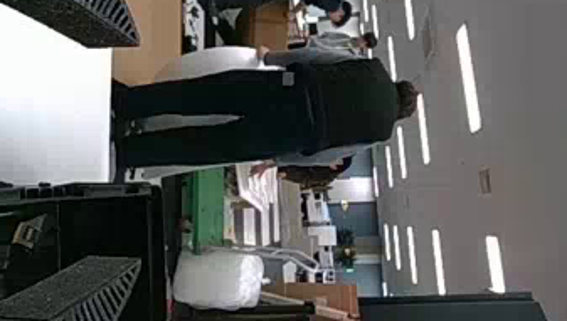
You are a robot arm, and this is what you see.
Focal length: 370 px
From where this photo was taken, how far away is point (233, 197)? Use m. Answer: ~3.5 metres.
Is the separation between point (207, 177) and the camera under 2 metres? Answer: No.
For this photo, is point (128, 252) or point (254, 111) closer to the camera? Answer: Point (128, 252).
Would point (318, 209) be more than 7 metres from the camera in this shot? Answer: Yes.
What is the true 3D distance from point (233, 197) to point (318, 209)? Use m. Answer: ~6.0 metres.
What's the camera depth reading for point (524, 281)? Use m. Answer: ~3.3 metres.
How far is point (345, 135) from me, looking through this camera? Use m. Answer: ~1.8 metres.
